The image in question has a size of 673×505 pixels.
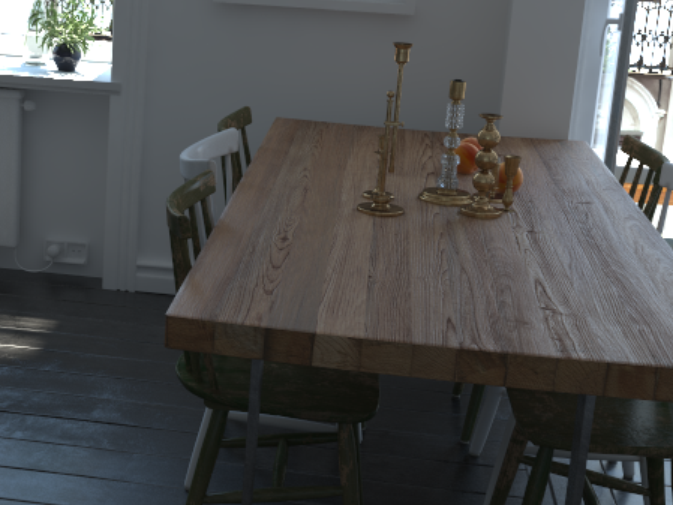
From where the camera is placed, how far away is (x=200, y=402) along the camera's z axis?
383cm

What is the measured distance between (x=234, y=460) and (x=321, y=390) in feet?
2.51

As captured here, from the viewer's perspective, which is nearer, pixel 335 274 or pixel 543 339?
pixel 543 339

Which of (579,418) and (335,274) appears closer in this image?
(579,418)

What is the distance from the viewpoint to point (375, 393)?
280 centimetres

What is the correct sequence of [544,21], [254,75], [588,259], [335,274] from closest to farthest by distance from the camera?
[335,274], [588,259], [544,21], [254,75]

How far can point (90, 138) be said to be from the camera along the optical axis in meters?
4.81

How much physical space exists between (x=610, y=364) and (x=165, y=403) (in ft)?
5.91

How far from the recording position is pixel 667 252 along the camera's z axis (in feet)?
9.98

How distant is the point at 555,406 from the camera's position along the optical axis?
111 inches

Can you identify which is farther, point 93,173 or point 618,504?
point 93,173

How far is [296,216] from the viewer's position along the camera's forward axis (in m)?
3.10

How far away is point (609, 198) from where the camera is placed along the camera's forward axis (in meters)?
3.57

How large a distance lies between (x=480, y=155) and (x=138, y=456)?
3.83 ft

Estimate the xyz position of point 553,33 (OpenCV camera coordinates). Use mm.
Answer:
(692, -705, 4338)

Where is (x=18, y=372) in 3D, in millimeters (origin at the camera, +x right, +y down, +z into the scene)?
(-959, 364, 3923)

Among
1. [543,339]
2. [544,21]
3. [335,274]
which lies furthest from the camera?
[544,21]

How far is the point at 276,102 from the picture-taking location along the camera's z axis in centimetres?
463

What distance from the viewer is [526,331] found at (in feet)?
7.90

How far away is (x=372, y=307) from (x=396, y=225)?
0.67 metres

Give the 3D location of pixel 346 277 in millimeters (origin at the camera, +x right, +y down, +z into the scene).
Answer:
(19, 50, 2642)

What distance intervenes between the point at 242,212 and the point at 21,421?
38.5 inches

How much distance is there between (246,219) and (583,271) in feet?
2.46
